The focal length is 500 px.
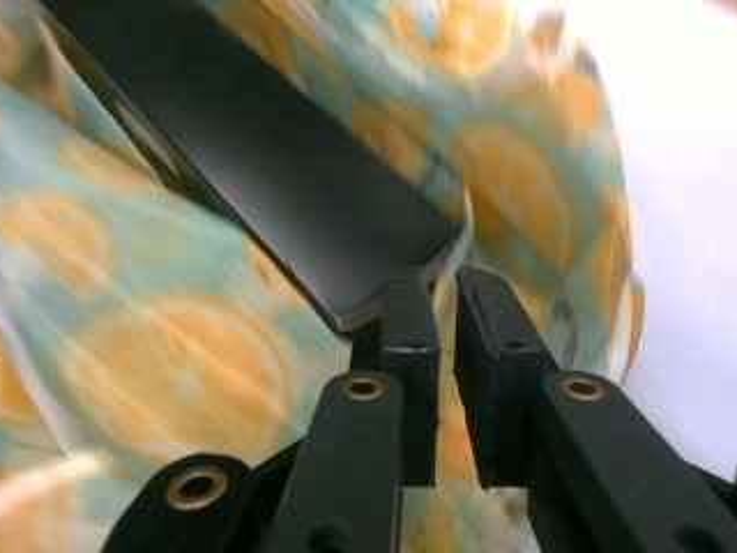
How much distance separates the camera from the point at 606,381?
0.224 feet

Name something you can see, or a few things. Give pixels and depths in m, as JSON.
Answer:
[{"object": "cloth", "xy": [139, 335], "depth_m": 0.120}]

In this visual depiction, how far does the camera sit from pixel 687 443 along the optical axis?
16.8 cm

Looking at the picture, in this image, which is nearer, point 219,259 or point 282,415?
point 282,415

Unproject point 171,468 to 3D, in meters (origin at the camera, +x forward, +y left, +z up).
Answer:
(0.061, 0.023, -0.023)

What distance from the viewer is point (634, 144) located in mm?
251

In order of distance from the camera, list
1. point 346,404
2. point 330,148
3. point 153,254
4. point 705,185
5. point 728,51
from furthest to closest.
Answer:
point 728,51 → point 705,185 → point 330,148 → point 153,254 → point 346,404

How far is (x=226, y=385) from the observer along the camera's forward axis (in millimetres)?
102

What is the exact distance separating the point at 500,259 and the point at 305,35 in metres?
0.11

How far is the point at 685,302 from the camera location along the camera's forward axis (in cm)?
20.0

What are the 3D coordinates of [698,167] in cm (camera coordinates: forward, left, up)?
(24.4, -16.8, 5.6)

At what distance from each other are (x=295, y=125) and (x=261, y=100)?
0.056ft

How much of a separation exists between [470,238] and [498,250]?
0.55 inches

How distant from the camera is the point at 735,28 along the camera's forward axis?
32.1cm

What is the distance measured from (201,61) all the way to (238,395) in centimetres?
13.1

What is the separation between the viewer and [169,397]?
0.316 feet

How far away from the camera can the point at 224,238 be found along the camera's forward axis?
139mm

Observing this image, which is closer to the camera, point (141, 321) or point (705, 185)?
point (141, 321)
